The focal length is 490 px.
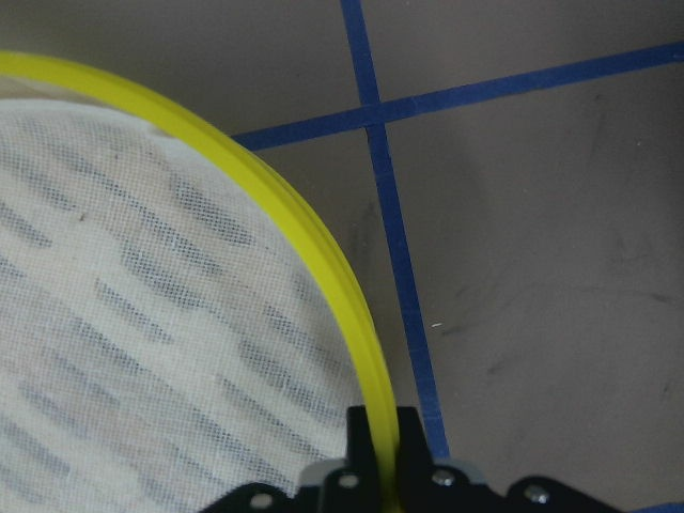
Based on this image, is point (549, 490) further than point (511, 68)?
No

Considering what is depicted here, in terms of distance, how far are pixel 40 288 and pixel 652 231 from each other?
0.282 m

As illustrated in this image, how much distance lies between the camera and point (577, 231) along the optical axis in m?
0.258

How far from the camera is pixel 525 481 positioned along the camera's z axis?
0.110 m

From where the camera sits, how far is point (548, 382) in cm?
26.0

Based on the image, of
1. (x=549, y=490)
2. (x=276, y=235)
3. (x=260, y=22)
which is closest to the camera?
(x=549, y=490)

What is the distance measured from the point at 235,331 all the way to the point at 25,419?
0.084 metres

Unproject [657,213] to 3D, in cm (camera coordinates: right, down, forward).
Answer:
(16.2, -2.1, 25.8)

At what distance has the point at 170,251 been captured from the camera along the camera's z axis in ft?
0.551

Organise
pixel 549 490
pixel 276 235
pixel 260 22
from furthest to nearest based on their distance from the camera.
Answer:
pixel 260 22
pixel 276 235
pixel 549 490

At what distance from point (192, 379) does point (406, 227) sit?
0.437ft

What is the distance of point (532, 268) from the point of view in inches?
10.17

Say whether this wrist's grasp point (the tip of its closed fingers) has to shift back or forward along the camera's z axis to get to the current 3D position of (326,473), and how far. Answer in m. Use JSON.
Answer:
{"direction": "back", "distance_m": 0.036}

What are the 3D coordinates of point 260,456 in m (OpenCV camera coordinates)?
(-0.031, 0.071, 0.171)

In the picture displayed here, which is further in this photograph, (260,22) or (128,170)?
(260,22)

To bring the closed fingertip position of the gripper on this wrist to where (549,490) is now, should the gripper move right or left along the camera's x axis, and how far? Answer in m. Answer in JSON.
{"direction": "right", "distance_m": 0.032}

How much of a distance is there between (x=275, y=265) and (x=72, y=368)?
0.275 ft

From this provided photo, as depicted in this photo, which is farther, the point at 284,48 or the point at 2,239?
the point at 284,48

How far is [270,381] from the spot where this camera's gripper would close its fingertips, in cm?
4.2

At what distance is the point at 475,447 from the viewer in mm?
261

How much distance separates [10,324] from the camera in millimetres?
173

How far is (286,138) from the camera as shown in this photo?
0.256 metres

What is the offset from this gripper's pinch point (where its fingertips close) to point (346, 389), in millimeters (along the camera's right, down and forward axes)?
(-11, -15, 3)

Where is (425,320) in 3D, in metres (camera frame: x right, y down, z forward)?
(0.041, 0.035, 0.259)

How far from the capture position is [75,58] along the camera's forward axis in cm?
25.5

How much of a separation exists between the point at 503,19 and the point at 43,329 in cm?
25.2

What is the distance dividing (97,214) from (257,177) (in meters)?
0.078
